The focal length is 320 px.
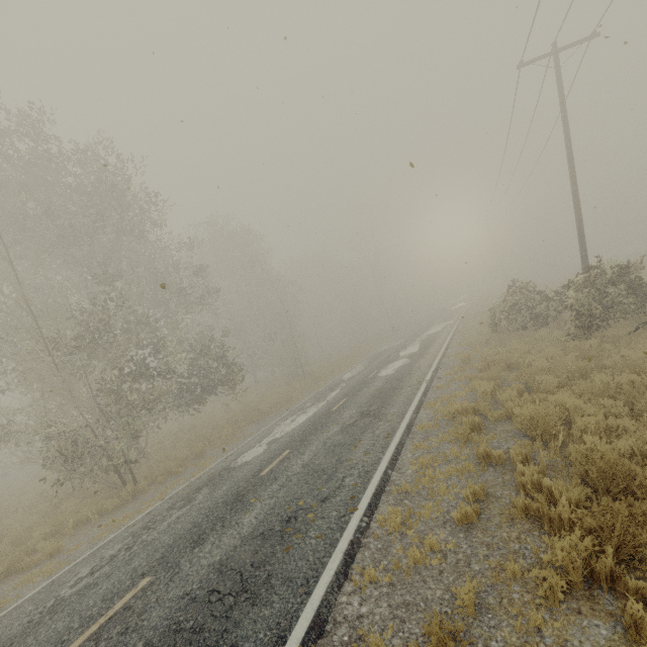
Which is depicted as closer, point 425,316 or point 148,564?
point 148,564

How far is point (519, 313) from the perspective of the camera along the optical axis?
57.6 feet

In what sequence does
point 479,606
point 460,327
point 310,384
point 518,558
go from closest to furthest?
point 479,606, point 518,558, point 310,384, point 460,327

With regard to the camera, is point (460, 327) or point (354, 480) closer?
point (354, 480)

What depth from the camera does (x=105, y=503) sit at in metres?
11.6

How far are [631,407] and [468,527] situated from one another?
5.15 meters

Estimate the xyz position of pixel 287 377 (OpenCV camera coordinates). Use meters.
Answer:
(-3.19, 4.80, 28.72)

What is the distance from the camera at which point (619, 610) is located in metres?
3.28

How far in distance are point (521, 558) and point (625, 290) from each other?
11257 millimetres

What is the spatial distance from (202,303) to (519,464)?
18912 millimetres

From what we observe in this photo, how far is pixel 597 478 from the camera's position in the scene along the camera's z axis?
4652 mm

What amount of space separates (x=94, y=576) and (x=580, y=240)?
20011mm

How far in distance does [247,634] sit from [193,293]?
59.2ft

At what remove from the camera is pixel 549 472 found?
5.68 m

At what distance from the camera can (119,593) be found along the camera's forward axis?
5832 millimetres

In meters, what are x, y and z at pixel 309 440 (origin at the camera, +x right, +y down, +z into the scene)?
(-0.45, 3.89, 10.77)

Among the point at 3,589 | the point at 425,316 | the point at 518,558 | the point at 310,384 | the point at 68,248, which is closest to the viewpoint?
the point at 518,558

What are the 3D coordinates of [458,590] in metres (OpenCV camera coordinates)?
(1.56, 3.09, 3.74)

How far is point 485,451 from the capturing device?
6.57 m

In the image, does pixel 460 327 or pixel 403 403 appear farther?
pixel 460 327

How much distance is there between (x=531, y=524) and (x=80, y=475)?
1417 centimetres

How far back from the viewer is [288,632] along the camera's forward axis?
4.05 metres

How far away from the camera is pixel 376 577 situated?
4.55 metres
